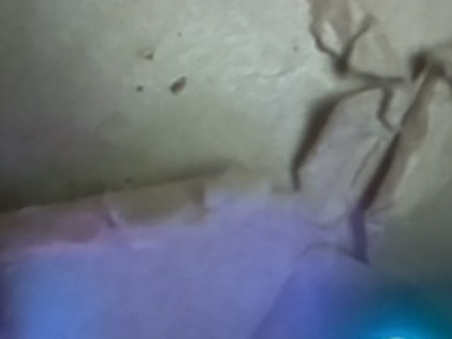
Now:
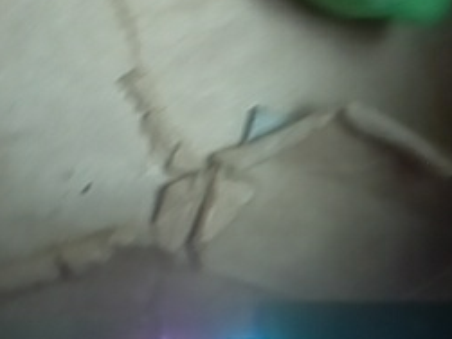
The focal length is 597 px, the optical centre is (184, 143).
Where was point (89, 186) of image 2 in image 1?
[185, 80]
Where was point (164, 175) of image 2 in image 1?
[331, 79]
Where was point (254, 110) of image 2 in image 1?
out of view
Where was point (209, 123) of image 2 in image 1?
out of view
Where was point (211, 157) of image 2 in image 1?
[422, 57]
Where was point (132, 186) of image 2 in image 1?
[267, 91]
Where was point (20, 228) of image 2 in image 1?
[45, 143]
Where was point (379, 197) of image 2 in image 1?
out of view
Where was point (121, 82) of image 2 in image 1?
out of view
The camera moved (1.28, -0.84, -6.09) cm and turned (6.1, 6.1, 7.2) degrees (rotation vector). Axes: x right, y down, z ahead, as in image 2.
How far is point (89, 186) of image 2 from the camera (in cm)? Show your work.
Match in image 1: (185, 80)
Lens distortion: small
Without the rotation = (185, 80) rotated by (-6.1, -6.1, -7.2) degrees = (118, 148)
Parallax in y = 148 - 186 = -38 px
Pixels from centre = 148 - 143 = 5 px
Depth = (focal length · move down - pixels from centre · move ahead) / parallax = (597 · (-0.84) - 5 · (-6.09)) / (-38) = (-501.48 - (-30.45)) / (-38) = -471.03 / (-38) = 12.4 cm
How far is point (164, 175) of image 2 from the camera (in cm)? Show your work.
Match in image 1: (331, 79)
Lens distortion: small
Without the rotation = (331, 79) rotated by (-6.1, -6.1, -7.2) degrees = (259, 130)
Parallax in x = 259 - 164 = 95 px
Pixels from centre = 259 - 184 = 75 px
Depth = (focal length · move right - pixels from centre · move ahead) / parallax = (597 · 1.28 - 75 · (-6.09)) / 95 = (764.16 - (-456.75)) / 95 = 1220.91 / 95 = 12.9 cm
